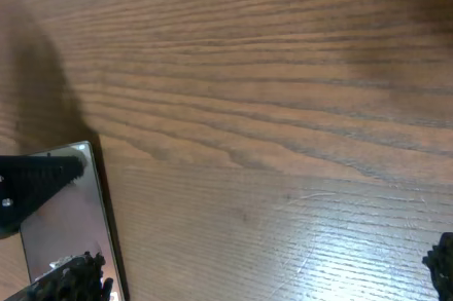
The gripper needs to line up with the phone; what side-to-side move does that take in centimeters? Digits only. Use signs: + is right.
-18.3
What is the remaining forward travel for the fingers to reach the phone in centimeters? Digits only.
18.4
